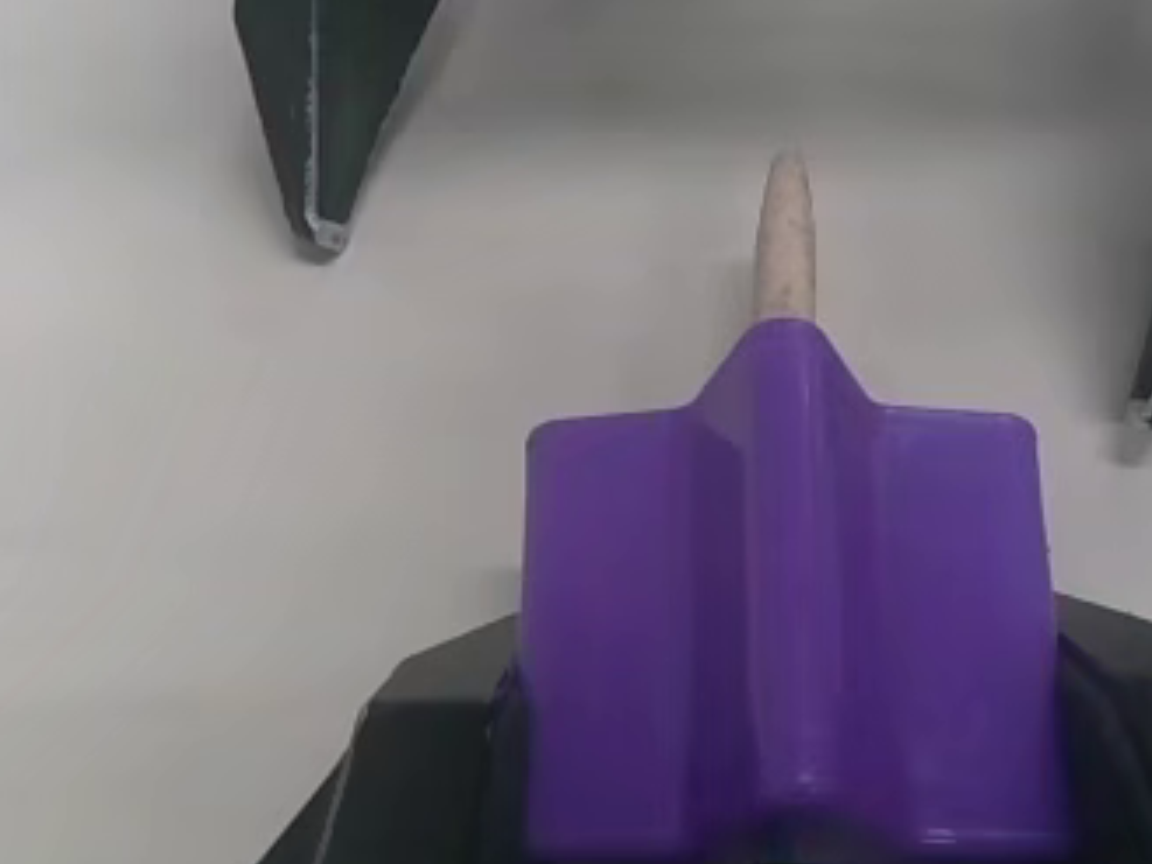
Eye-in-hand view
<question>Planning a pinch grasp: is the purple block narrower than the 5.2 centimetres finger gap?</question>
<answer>yes</answer>
